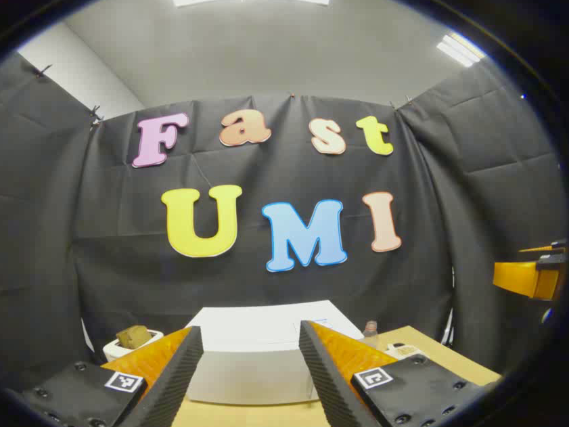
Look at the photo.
Checking: how far is the spot at pixel (379, 317) from my camera right now? Answer: 88 centimetres
Between the microwave at (253, 357) and the spot at pixel (428, 196), how much farther out is the latter? Answer: 72 centimetres
State how much farther from the camera the spot at pixel (423, 245) is than the spot at pixel (289, 374). Answer: 64 centimetres
depth of the spot at pixel (65, 202) Answer: 61 centimetres
What's the distance from my viewpoint to the spot at pixel (160, 362)? Answer: 7 centimetres
distance camera the spot at pixel (279, 151) Answer: 105 centimetres
